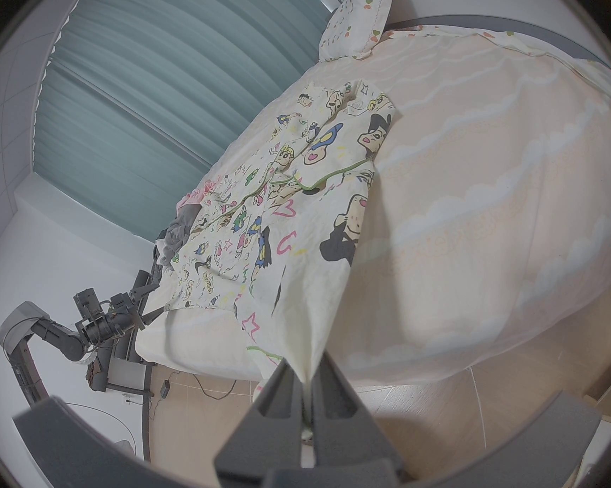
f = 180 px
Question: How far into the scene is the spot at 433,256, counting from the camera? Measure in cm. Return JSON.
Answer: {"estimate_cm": 9.9}

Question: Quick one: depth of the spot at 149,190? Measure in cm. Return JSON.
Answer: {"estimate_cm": 160.8}

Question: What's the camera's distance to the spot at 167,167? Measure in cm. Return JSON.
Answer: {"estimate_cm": 149.7}

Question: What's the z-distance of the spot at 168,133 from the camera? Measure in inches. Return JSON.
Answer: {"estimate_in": 50.1}

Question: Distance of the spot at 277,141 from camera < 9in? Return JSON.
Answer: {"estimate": false}

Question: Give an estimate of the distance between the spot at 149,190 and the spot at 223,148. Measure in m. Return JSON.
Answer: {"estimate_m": 1.013}

